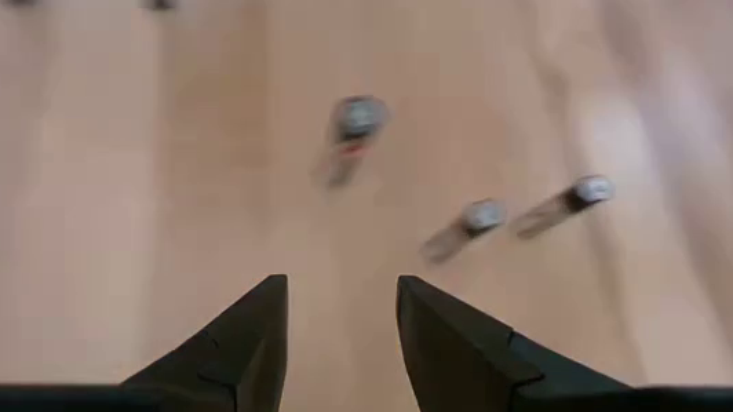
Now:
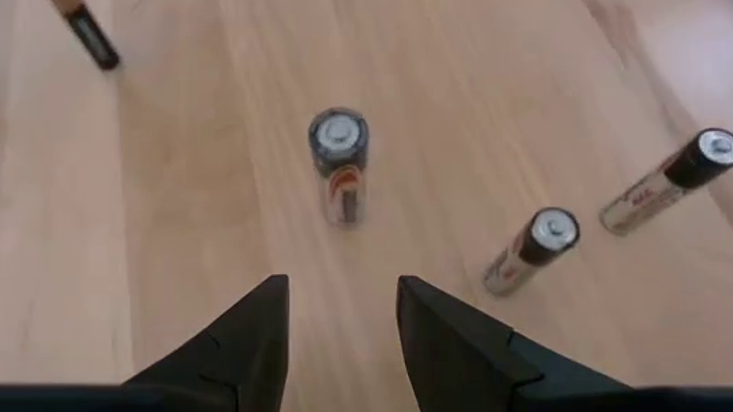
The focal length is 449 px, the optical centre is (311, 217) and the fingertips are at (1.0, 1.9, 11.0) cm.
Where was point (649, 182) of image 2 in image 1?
[550, 201]
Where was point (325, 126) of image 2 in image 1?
[351, 107]
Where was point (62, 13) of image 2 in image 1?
out of view
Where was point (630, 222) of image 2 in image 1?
[531, 230]
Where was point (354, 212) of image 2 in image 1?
[348, 177]
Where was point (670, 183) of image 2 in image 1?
[563, 206]
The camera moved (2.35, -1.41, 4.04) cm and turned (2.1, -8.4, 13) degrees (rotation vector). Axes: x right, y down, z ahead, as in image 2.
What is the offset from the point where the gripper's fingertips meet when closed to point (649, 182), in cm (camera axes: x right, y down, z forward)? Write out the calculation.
Match in image 1: (550, 201)
Lens distortion: small
Without the rotation = (550, 201) rotated by (-2.1, 8.4, -13) degrees = (632, 150)
Parallax in y = 150 - 182 = -32 px
Pixels from centre = 150 - 217 = -67 px
Depth = (focal length * move down - pixels from centre * move ahead) / parallax = (449 * (-1.41) - (-67) * 4.04) / (-32) = (-633.09 - (-270.68)) / (-32) = -362.41 / (-32) = 11.3 cm
Right of the camera = (x - centre x) * depth / focal length = (649 - 311) * 11.3 / 449 = 8.5 cm
Down from the camera = (y - centre y) * depth / focal length = (182 - 217) * 11.3 / 449 = -0.9 cm
Offset = (right, down, depth) - fingertips = (8.5, -0.9, 11.3) - (1.0, 1.9, 11.0) = (7.5, -2.8, 0.3) cm
Would closing now pinch that exact spot? no
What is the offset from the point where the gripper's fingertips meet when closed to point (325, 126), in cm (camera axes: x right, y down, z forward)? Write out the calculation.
Match in image 1: (351, 107)
Lens distortion: small
Without the rotation = (351, 107) rotated by (-2.1, 8.4, -13) degrees = (393, 108)
Parallax in x = 393 - 325 = 68 px
Pixels from centre = 393 - 311 = 82 px
Depth = (focal length * move right - pixels from centre * move ahead) / parallax = (449 * 2.35 - 82 * 4.04) / 68 = (1055.15 - 331.28) / 68 = 723.87 / 68 = 10.6 cm
Right of the camera = (x - centre x) * depth / focal length = (325 - 311) * 10.6 / 449 = 0.3 cm
Down from the camera = (y - centre y) * depth / focal length = (126 - 217) * 10.6 / 449 = -2.1 cm
Offset = (right, down, depth) - fingertips = (0.3, -2.1, 10.6) - (1.0, 1.9, 11.0) = (-0.7, -4.0, -0.4) cm
Would closing now pinch that exact spot? no
